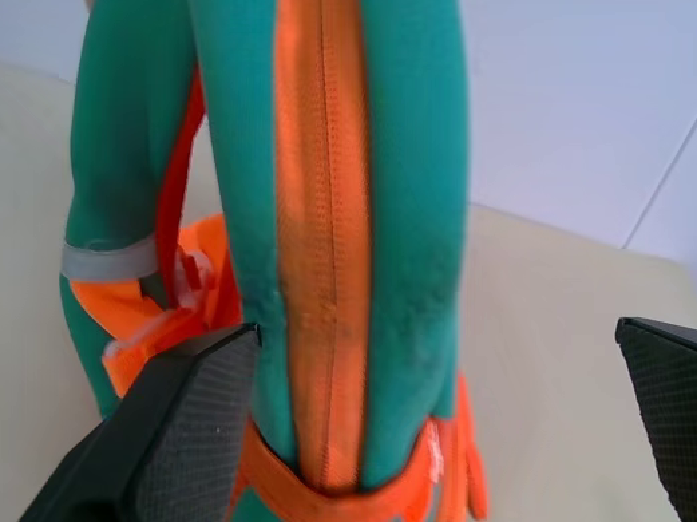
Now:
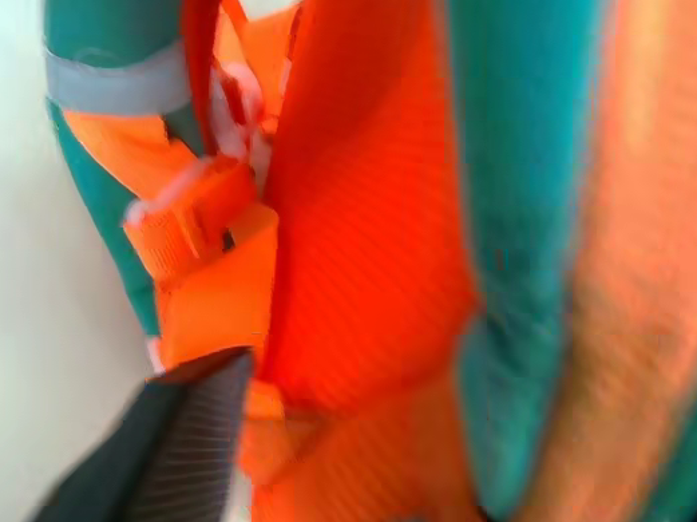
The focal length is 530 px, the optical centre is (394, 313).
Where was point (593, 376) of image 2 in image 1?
moved
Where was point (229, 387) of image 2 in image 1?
on the gripper
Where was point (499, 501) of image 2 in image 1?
moved
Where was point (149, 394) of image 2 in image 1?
on the gripper
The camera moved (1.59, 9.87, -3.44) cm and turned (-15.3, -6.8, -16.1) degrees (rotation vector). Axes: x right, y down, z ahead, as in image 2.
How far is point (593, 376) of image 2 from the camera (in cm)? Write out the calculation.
Match in image 1: it moved, so can't triangulate
Depth by eye ≈ 6.2 cm
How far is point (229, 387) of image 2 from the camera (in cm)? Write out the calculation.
Match in image 1: it moves with the camera, so can't triangulate
Depth by eye ≈ 8.7 cm
